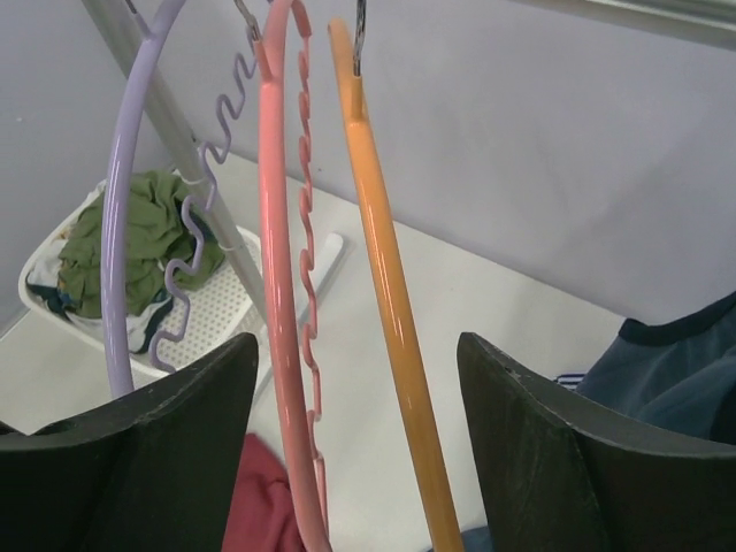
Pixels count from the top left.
Depth-wise, which is further back, the spot at (303, 444) or the spot at (251, 312)?
spot at (251, 312)
which one closer to camera, the spot at (677, 108) or the spot at (183, 496)?
spot at (183, 496)
Quick one: the spot at (573, 289) nearer the lens than the spot at (211, 152)? (yes/no)
Yes.
Quick one: depth of the spot at (115, 496) (millimeters)? Just the number.
63
